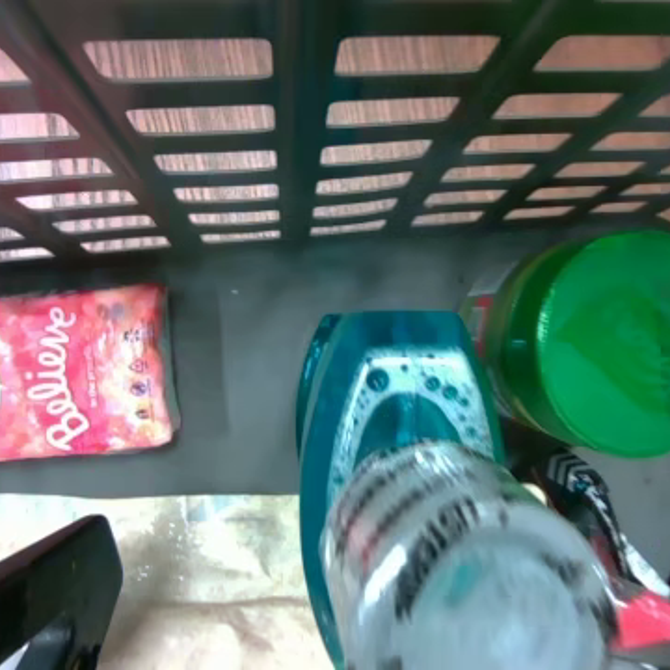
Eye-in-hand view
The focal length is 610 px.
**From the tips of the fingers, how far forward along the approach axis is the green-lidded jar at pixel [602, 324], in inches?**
Close to 3 inches.

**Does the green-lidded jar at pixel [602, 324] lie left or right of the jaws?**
My answer: right.

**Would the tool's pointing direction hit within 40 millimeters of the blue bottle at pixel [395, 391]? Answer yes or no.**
Yes.

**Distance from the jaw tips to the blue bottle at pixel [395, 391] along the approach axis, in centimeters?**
I'd say 2 centimeters.

